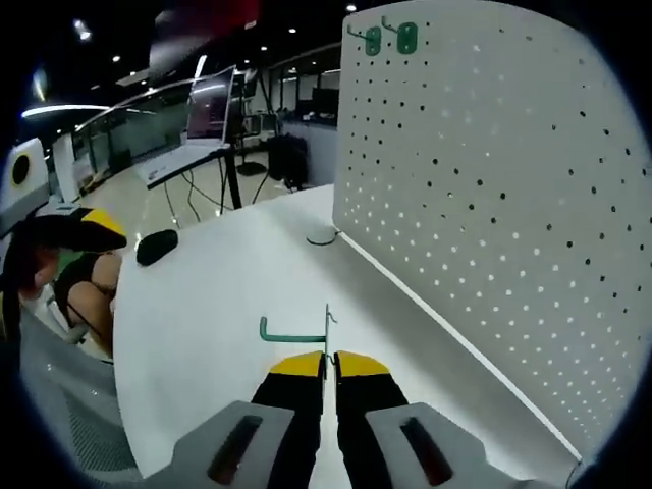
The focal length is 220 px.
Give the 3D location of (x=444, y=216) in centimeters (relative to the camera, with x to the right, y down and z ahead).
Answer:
(12.0, -3.7, 20.0)

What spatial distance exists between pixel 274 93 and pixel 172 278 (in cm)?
604.8

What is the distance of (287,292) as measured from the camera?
27.9cm

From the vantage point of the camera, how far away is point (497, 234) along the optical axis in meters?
0.153

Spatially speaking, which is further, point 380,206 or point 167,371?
point 380,206

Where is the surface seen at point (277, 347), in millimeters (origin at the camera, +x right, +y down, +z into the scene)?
(-57, 106, 216)

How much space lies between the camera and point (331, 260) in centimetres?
33.3

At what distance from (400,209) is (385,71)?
171 millimetres

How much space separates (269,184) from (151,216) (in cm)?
157.9

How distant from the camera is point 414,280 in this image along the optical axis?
0.877ft

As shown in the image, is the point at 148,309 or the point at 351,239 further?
the point at 351,239

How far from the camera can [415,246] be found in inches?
9.79

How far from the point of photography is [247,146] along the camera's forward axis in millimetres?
3712

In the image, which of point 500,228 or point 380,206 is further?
point 380,206

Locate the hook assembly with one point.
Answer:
(299,338)

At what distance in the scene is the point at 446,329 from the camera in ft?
0.778

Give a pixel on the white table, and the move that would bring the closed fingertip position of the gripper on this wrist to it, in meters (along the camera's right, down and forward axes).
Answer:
(214, 306), offset (-0.164, 0.017, 0.123)

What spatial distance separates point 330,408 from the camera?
16.8cm

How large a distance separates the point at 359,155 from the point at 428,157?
0.108 meters

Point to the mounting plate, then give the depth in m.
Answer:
[489,194], 0.148 m
